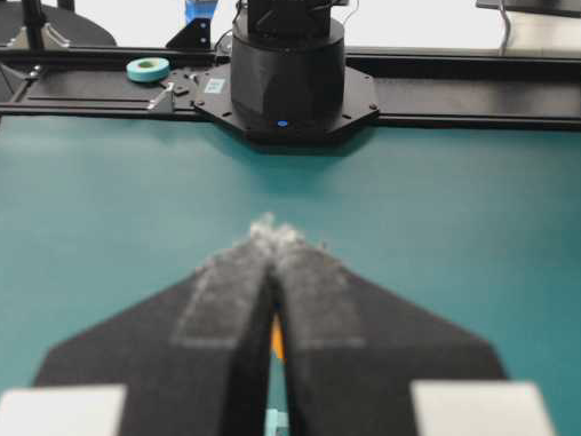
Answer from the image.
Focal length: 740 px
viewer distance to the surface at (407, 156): 51.7cm
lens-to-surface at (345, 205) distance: 46.3cm
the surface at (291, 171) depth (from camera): 49.5cm
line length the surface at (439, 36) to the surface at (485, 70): 12.4cm
